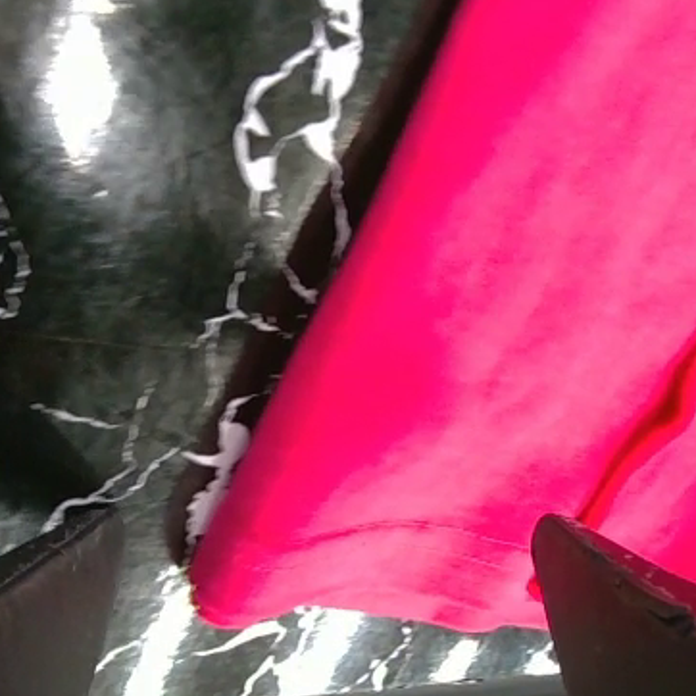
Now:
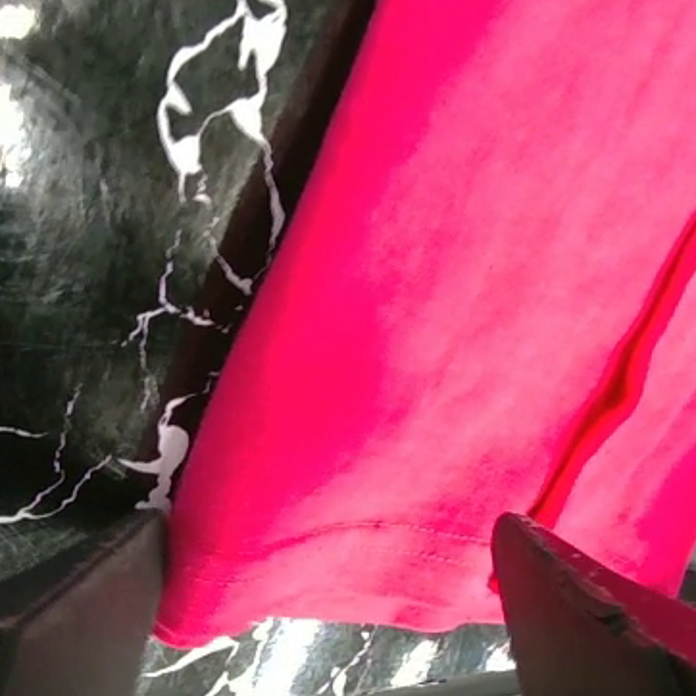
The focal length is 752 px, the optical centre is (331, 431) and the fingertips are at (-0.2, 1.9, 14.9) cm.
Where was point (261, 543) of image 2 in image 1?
[305, 535]
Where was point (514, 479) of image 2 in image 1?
[559, 489]
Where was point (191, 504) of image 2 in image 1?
[242, 496]
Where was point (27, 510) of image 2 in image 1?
[98, 494]
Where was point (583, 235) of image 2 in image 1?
[641, 255]
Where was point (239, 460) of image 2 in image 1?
[290, 456]
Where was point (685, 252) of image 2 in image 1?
out of view
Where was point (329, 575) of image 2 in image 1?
[373, 570]
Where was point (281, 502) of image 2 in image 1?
[327, 498]
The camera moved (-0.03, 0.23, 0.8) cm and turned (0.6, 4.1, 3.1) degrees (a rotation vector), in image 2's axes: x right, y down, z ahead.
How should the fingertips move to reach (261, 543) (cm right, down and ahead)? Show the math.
Match in image 1: (305, 535)
Lens distortion: small
With the camera's turn undone = (305, 535) rotated by (-0.6, -4.1, -3.1) degrees = (257, 546)
Shift in x = 257 - 261 = -4 px, too small to triangulate
Depth by eye ≈ 15.2 cm
Right of the camera = (x - centre x) * depth / focal length = (261 - 331) * 15.2 / 752 = -1.4 cm
Down from the camera = (y - centre y) * depth / focal length = (543 - 431) * 15.2 / 752 = 2.3 cm
From the fingertips = (right, down, depth) - fingertips = (-1.4, 2.3, 15.2) - (-0.2, 1.9, 14.9) = (-1.2, 0.4, 0.3) cm
Between the fingers? yes
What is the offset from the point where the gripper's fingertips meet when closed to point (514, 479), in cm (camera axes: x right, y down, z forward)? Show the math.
Match in image 1: (559, 489)
Lens distortion: small
With the camera's turn undone = (559, 489) rotated by (-0.6, -4.1, -3.1) degrees = (505, 485)
Shift in x = 505 - 514 = -9 px, too small to triangulate
Depth by eye ≈ 19.6 cm
Right of the camera = (x - centre x) * depth / focal length = (514 - 331) * 19.6 / 752 = 4.8 cm
Down from the camera = (y - centre y) * depth / focal length = (479 - 431) * 19.6 / 752 = 1.3 cm
From the fingertips = (right, down, depth) - fingertips = (4.8, 1.3, 19.6) - (-0.2, 1.9, 14.9) = (5.0, -0.6, 4.7) cm
Between the fingers? no
